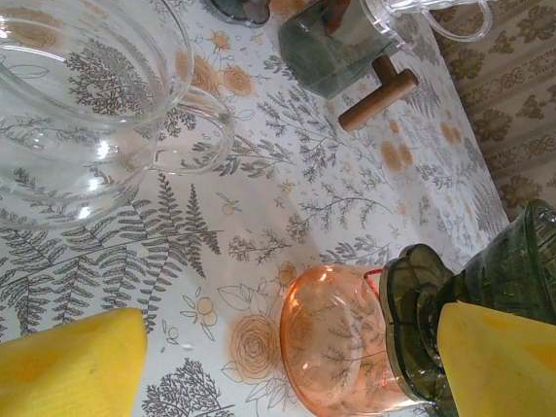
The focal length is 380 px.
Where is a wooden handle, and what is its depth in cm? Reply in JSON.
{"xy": [396, 86], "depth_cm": 33.3}
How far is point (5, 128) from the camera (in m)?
0.186
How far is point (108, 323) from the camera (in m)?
0.081
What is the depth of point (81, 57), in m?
0.227
